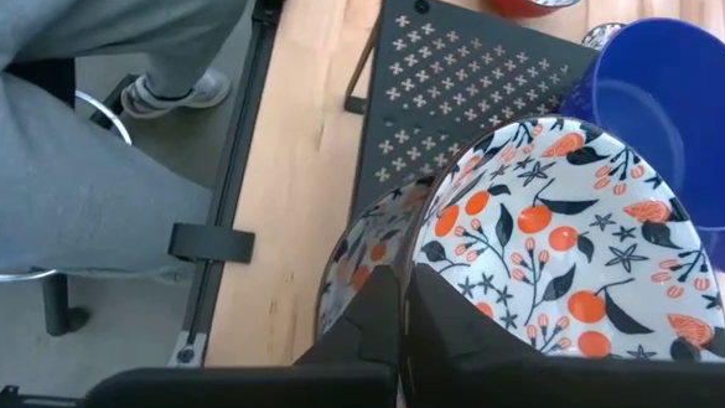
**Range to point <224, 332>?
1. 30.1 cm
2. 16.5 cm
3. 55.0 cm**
1

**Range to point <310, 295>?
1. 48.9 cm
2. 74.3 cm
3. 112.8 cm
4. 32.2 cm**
4

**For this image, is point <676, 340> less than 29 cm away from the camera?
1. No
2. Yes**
2

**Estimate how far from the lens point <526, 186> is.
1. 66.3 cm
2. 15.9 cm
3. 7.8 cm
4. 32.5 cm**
2

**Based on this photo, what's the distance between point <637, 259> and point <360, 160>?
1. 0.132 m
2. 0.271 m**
1

